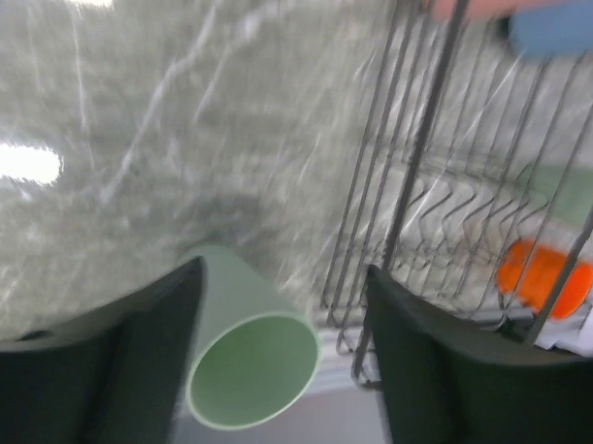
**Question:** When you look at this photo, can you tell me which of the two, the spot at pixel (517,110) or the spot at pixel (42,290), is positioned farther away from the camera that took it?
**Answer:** The spot at pixel (517,110), I'd say.

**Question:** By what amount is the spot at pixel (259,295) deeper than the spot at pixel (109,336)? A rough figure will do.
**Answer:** The spot at pixel (259,295) is farther by 16 cm.

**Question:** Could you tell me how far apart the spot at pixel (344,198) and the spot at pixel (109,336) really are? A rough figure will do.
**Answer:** Just about 31 cm.

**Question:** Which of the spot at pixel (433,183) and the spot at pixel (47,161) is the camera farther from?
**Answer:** Farther: the spot at pixel (433,183)

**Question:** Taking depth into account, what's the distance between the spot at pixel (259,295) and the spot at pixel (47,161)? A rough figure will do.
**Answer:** Roughly 17 cm in a straight line.

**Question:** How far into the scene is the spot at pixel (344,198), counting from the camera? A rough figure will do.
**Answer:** The spot at pixel (344,198) sits about 37 cm away.

